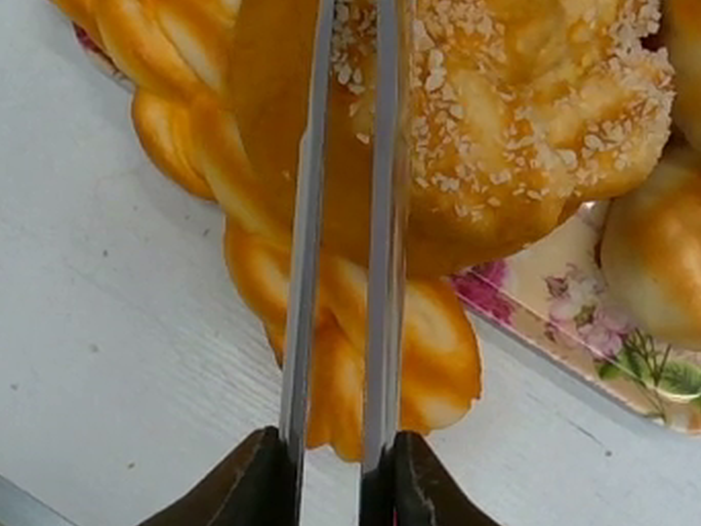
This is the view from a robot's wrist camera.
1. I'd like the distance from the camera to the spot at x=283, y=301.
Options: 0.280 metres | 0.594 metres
0.280 metres
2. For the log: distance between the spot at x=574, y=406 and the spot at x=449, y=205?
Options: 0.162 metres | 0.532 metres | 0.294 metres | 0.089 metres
0.162 metres
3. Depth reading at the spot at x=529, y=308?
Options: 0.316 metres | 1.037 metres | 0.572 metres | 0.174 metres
0.316 metres
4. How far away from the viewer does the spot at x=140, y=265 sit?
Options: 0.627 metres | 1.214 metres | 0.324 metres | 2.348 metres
0.324 metres
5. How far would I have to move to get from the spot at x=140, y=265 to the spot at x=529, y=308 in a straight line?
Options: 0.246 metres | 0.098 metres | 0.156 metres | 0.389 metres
0.156 metres
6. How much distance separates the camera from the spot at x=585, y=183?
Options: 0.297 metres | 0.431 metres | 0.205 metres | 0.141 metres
0.205 metres
